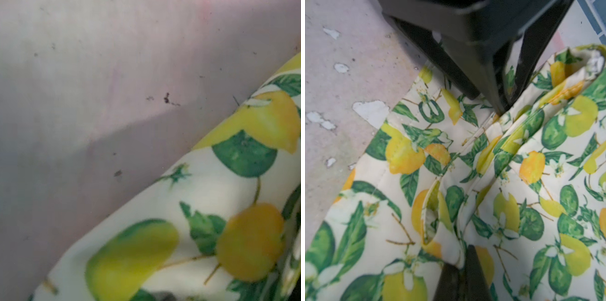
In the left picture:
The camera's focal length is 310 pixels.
Q: how far away is the spot at pixel (153, 265) from the camera in this shot
1. 4.5 cm
2. 8.4 cm
A: 2
Q: please estimate depth for the spot at pixel (144, 130)
1. 6.9 cm
2. 10.2 cm
A: 2
Q: From this vantage point, how far off is the spot at pixel (239, 299)?
1. 16.5 cm
2. 8.3 cm
A: 2
Q: How far is the spot at pixel (238, 201) from me, looking through this camera?
1. 6.0 cm
2. 12.3 cm
3. 17.7 cm
4. 8.6 cm
A: 4
Q: Report the depth value at the spot at pixel (274, 208).
1. 8.6 cm
2. 15.8 cm
A: 1
Q: Find the distance between the spot at pixel (51, 260) and the camera.
1. 9.3 cm
2. 14.2 cm
A: 1
Q: How far does the spot at pixel (209, 282) lie from the point of view of this shot?
1. 14.6 cm
2. 8.3 cm
3. 25.8 cm
A: 2
